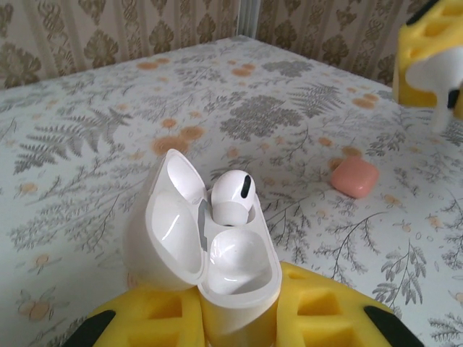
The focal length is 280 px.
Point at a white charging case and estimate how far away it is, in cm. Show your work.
Position in the image: (176, 249)
Endpoints: (132, 213), (278, 294)
Span in pixels = √((278 - 132)² + (294 - 213)²) = 167 px
Actual span ≈ 3.9 cm
Distance = focal length · actual span / span in pixels = 280 · 3.9 / 167 = 6.5 cm
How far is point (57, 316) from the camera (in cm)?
19.3
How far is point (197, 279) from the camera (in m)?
0.06
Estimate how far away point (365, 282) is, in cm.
23.8
